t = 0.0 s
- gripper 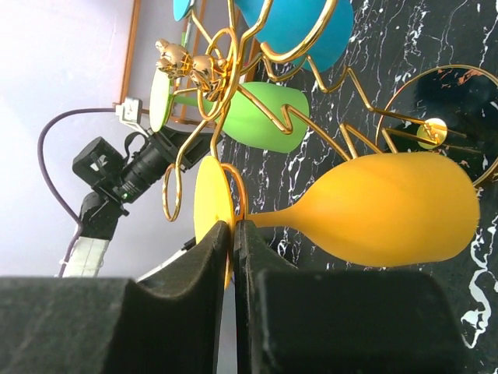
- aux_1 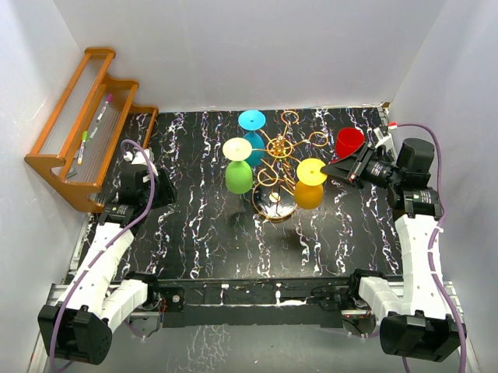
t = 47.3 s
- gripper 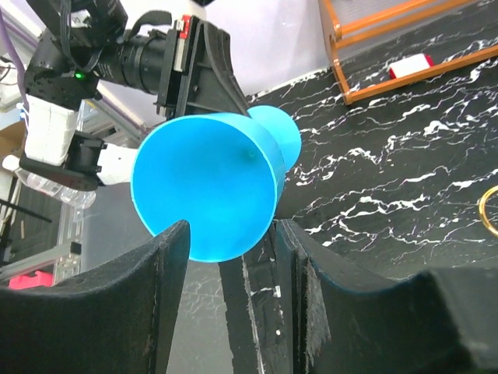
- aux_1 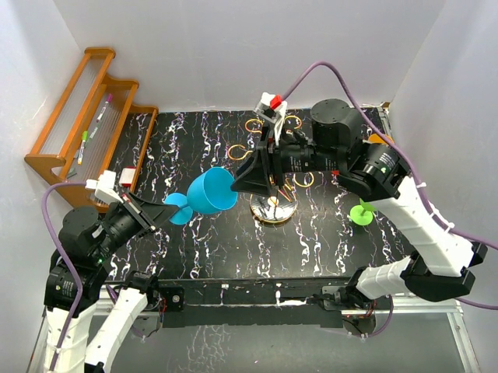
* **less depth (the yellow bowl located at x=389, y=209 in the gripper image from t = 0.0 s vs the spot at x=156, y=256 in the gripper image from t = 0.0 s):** the yellow bowl located at x=389, y=209 in the gripper image from t = 0.0 s
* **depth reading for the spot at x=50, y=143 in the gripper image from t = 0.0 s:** 76.2 centimeters
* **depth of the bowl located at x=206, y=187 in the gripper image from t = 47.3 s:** 21.4 centimeters
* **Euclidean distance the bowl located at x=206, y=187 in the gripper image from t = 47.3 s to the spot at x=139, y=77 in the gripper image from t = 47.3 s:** 17.2 centimeters
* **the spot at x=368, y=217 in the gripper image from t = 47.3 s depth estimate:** 55.9 centimeters
